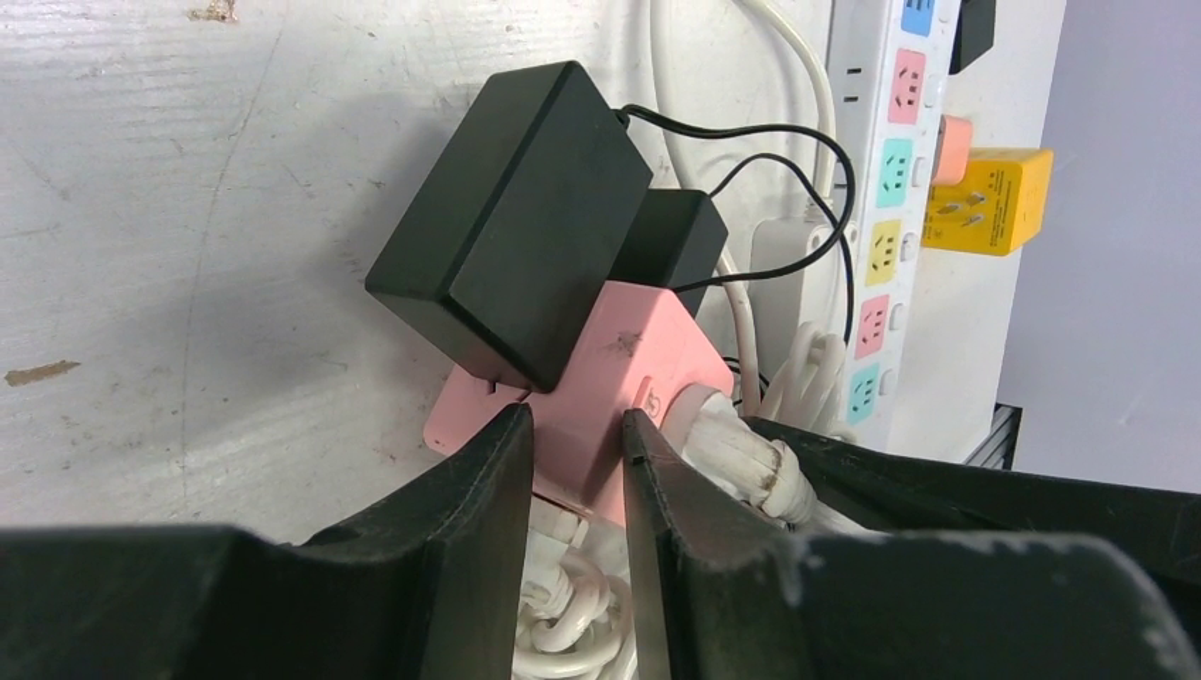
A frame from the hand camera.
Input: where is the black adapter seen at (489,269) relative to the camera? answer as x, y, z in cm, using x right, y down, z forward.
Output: (-2.4, -1.7, 13.5)
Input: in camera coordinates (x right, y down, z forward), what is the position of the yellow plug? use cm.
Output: (25.2, -8.9, 39.8)
